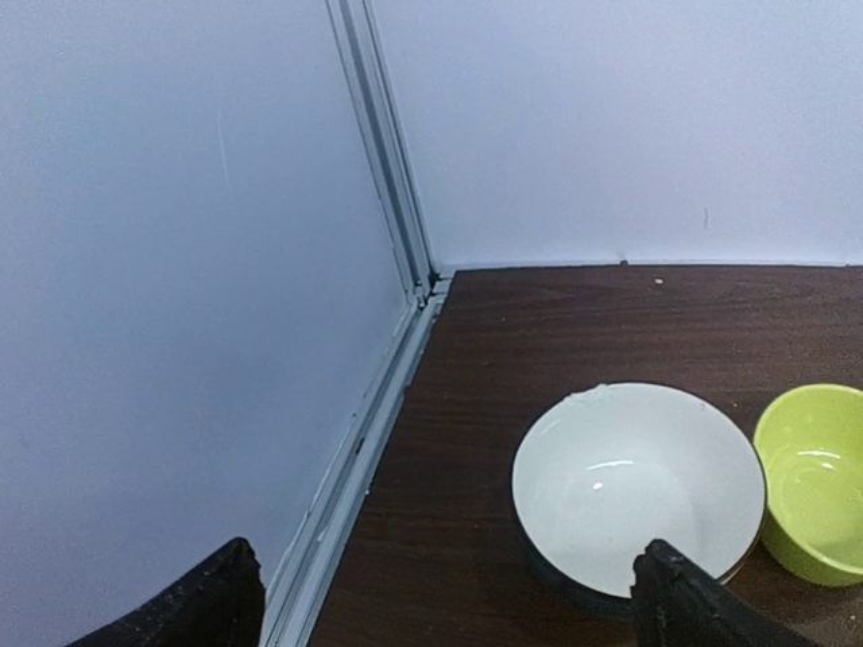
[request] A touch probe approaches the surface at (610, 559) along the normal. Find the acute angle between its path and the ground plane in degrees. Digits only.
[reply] 84
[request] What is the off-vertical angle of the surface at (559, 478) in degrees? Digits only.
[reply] 21
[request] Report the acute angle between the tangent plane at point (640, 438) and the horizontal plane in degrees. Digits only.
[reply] 72
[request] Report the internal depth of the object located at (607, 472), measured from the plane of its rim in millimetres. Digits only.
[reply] 51
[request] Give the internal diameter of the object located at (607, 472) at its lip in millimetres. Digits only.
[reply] 101
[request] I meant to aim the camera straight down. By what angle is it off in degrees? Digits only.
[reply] 56
